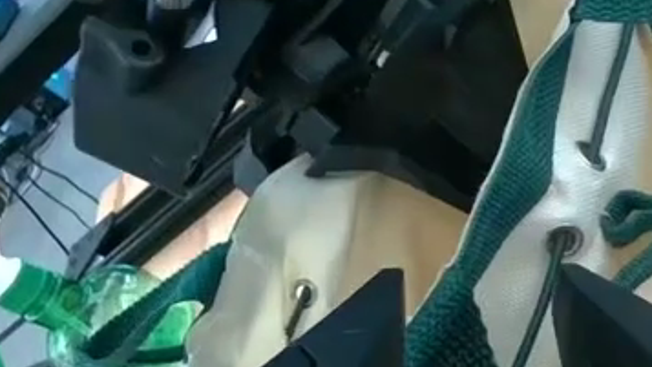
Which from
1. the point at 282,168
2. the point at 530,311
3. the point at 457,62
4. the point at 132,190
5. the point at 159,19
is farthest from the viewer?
the point at 132,190

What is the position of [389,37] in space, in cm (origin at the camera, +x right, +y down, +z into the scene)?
(1.8, -4.1, 16.5)

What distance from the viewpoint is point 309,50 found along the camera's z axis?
0.17m

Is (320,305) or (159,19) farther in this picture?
(320,305)

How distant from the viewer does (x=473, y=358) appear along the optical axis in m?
0.10

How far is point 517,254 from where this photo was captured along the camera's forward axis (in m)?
0.11

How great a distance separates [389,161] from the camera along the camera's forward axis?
196 mm

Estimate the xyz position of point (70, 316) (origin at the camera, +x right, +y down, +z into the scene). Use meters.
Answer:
(-0.164, 0.087, 0.415)

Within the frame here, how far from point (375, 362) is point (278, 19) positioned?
11.0 centimetres

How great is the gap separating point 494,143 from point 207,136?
0.259 ft

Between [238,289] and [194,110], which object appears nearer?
[194,110]

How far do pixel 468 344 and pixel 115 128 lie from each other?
0.10 metres

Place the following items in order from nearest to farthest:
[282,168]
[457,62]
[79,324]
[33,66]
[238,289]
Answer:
1. [457,62]
2. [238,289]
3. [282,168]
4. [79,324]
5. [33,66]

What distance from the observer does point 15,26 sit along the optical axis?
79.6 centimetres

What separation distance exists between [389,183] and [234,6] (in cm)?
8.3

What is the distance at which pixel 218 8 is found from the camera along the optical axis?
15.0cm

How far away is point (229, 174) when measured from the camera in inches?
19.97

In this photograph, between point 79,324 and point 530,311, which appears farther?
point 79,324

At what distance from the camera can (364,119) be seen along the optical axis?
0.637 feet

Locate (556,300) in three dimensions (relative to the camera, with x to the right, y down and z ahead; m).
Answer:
(0.041, 0.021, 0.101)

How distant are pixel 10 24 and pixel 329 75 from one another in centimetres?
77.1

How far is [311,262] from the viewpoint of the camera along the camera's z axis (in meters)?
0.19

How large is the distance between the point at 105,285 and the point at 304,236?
27.6 centimetres
